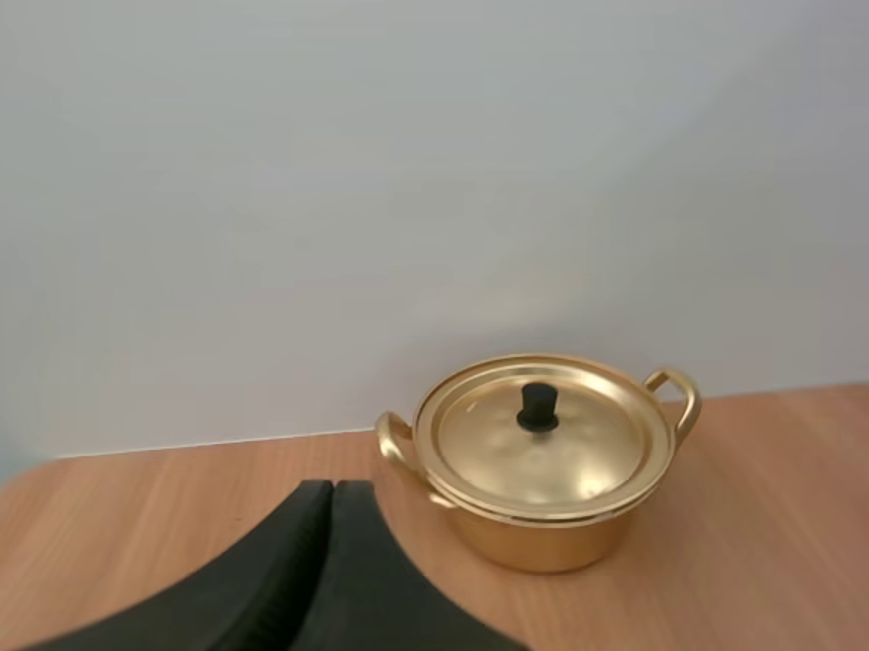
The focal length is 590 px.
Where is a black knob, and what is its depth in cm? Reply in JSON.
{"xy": [536, 416], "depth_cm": 38.0}
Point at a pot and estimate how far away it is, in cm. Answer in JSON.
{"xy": [541, 450], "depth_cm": 37.2}
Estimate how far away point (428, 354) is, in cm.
48.5
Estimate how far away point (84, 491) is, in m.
0.477
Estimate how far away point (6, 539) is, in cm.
43.8
